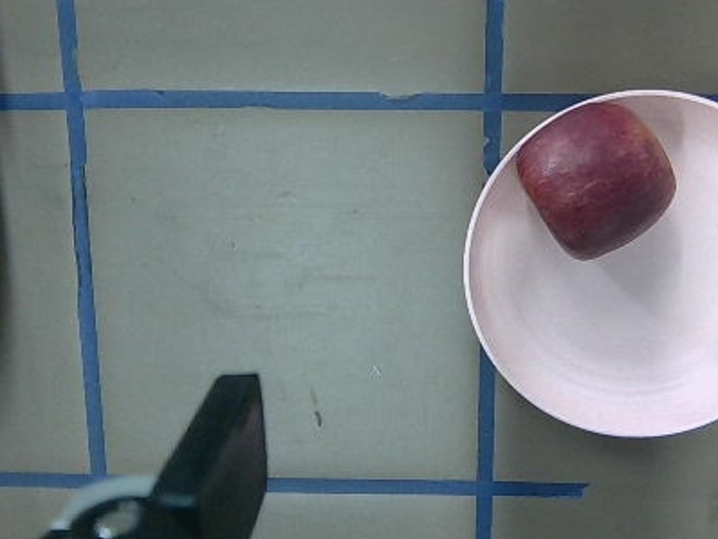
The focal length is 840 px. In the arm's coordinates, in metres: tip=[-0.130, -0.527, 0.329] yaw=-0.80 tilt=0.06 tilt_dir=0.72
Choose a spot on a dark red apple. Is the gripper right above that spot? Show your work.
Dark red apple: pixel (596, 179)
Where the gripper would land: (487, 179)
Gap right in the picture ≈ 0.051 m
Gap up in the picture ≈ 0.006 m
Picture right, in the arm's axes = (cos(yaw), sin(yaw)) = (cos(-0.80), sin(-0.80)) = (0.697, -0.717)
Picture up, in the arm's axes = (-sin(yaw), cos(yaw)) = (0.717, 0.697)
Move = gap right × picture right + gap up × picture up = 0.051 × (0.697, -0.717) + 0.006 × (0.717, 0.697) = (0.040, -0.032) m
Goal = tip + move = (-0.130, -0.527) + (0.040, -0.032) = (-0.090, -0.559) m
Length of the move = √(0.040² + (-0.032)²) = 0.051 m
Lined up (within 0.02 m)? 0.051 ≥ 0.02, so no
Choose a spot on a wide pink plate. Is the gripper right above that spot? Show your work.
Wide pink plate: pixel (693, 336)
Where the gripper would land: (487, 179)
Gap right in the picture ≈ 0.120 m
Gap up in the picture ≈ -0.098 m
Picture right, in the arm's axes = (cos(yaw), sin(yaw)) = (cos(-0.80), sin(-0.80)) = (0.697, -0.717)
Picture up, in the arm's axes = (-sin(yaw), cos(yaw)) = (0.717, 0.697)
Move = gap right × picture right + gap up × picture up = 0.120 × (0.697, -0.717) + (-0.098) × (0.717, 0.697) = (0.013, -0.154) m
Goal = tip + move = (-0.130, -0.527) + (0.013, -0.154) = (-0.117, -0.681) m
Length of the move = √(0.013² + (-0.154)²) = 0.155 m
Lined up (within 0.02 m)? 0.155 ≥ 0.02, so no
